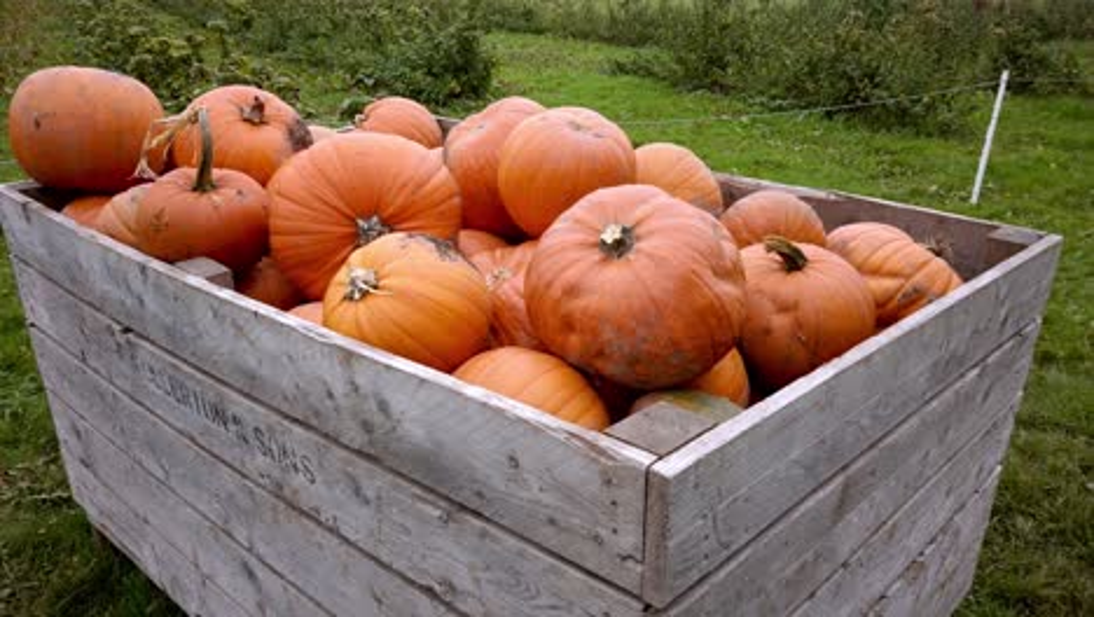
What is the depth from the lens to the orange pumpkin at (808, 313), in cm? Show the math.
Edges: (775, 236), (775, 390)
True size parallel to the image plane ≈ 29.1 cm
Size in the image = 390 − 236 = 154 px
Focal length ≈ 920 px
Depth = focal length × true size ÷ size in the image = 920 × 29.1 ÷ 154 = 173.8 cm
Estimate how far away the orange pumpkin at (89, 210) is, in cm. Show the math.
Edges: (61, 211), (111, 196)
True size parallel to the image plane ≈ 13.3 cm
Size in the image = √((111 − 61)² + (211 − 196)²) = 52 px
Depth = focal length × true size ÷ size in the image = 920 × 13.3 ÷ 52 = 235.3 cm
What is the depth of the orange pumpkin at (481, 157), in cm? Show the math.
Edges: (509, 96), (482, 231)
True size parallel to the image plane ≈ 33.4 cm
Size in the image = √((509 − 482)² + (231 − 96)²) = 138 px
Depth = focal length × true size ÷ size in the image = 920 × 33.4 ÷ 138 = 222.7 cm
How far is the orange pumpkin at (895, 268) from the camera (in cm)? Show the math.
Edges: (845, 224), (905, 317)
True size parallel to the image plane ≈ 23.3 cm
Size in the image = √((905 − 845)² + (317 − 224)²) = 111 px
Depth = focal length × true size ÷ size in the image = 920 × 23.3 ÷ 111 = 193.1 cm
